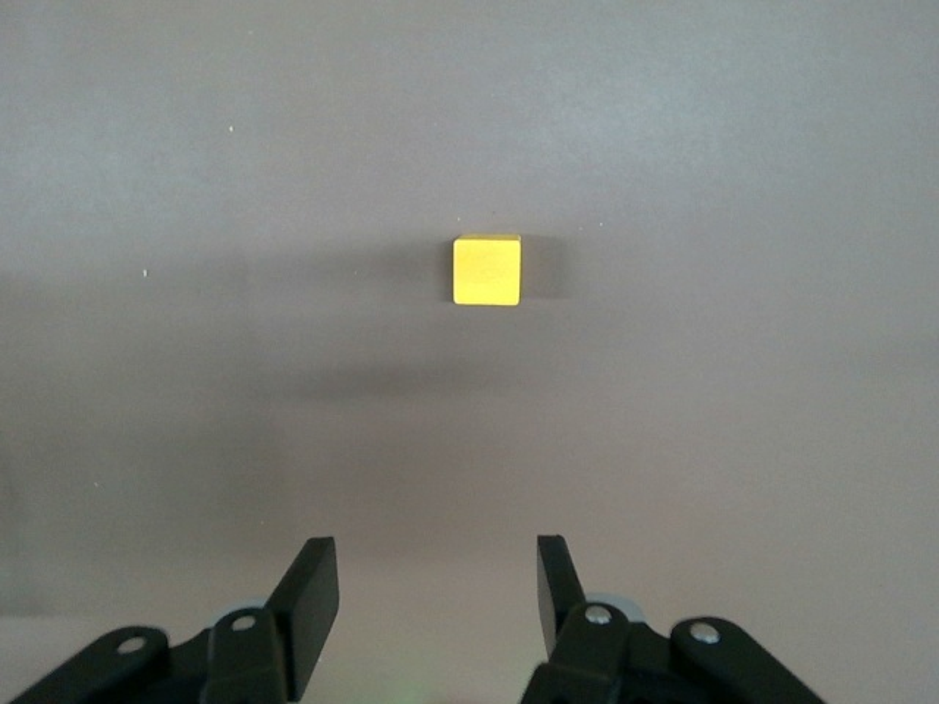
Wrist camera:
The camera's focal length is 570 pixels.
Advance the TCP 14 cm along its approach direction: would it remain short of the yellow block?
yes
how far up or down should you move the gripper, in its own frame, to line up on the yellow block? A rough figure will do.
The yellow block is 10 cm up.
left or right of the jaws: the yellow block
It's right for the yellow block.
